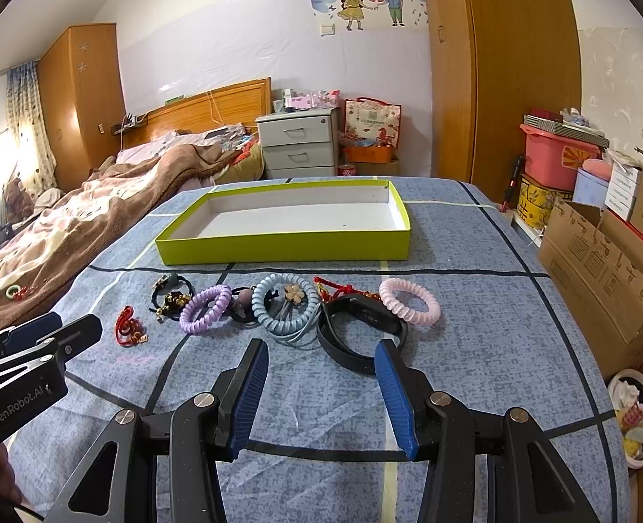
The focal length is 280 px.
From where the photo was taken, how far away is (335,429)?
13.2 cm

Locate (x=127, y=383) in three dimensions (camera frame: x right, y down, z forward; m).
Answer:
(-0.144, 0.087, 0.152)

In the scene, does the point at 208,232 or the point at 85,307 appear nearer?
the point at 85,307

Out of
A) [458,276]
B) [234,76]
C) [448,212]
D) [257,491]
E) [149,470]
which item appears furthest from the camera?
[234,76]

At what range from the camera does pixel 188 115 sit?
1676 millimetres

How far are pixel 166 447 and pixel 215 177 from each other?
1166 mm

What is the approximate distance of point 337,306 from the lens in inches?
8.00

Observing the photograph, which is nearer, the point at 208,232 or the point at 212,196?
the point at 208,232

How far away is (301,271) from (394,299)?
103mm

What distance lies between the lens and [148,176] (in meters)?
1.105

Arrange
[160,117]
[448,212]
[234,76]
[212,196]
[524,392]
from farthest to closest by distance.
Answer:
[160,117] > [234,76] > [212,196] > [448,212] > [524,392]

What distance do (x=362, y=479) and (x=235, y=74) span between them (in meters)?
2.146

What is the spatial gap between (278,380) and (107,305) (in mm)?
225

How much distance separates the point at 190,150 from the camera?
1.042 meters

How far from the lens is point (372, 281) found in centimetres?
23.9

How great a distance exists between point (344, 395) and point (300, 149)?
140.1 cm

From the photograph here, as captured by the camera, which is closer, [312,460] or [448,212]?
[312,460]

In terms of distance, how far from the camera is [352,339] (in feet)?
0.616

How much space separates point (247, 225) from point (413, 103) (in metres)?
1.676

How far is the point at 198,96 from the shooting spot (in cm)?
160.2

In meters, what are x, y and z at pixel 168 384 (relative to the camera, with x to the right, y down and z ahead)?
(-0.106, 0.084, 0.157)

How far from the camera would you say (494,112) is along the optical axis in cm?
79.4

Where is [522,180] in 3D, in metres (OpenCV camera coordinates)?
(0.800, -0.336, 0.854)
